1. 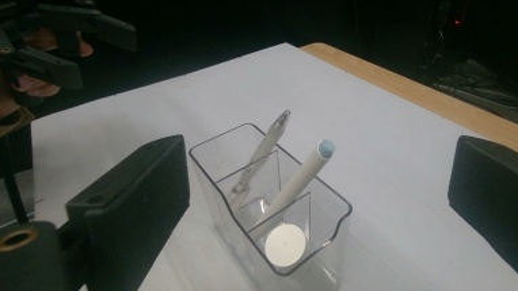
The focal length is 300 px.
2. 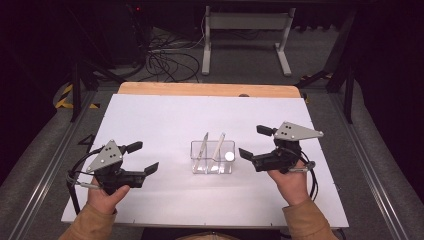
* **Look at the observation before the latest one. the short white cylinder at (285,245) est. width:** 2.5 centimetres
